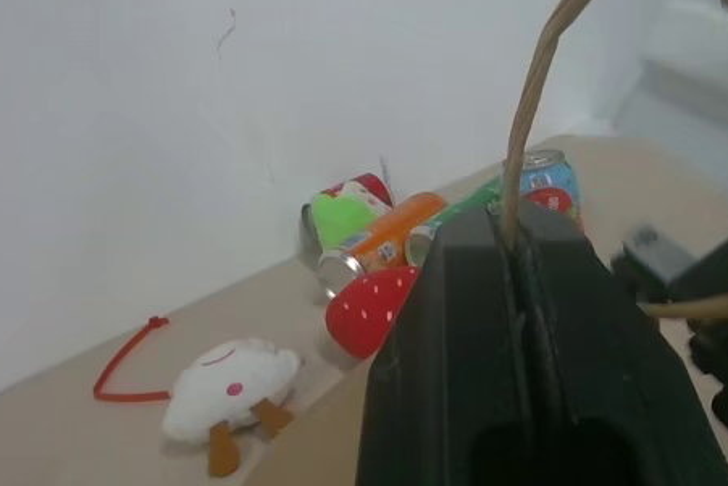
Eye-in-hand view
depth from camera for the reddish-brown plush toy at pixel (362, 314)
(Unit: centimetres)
44.4 centimetres
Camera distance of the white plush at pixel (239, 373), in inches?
16.2 inches
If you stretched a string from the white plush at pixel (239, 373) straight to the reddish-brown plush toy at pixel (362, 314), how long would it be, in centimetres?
8.9 centimetres
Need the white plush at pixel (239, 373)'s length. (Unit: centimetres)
9.0 centimetres
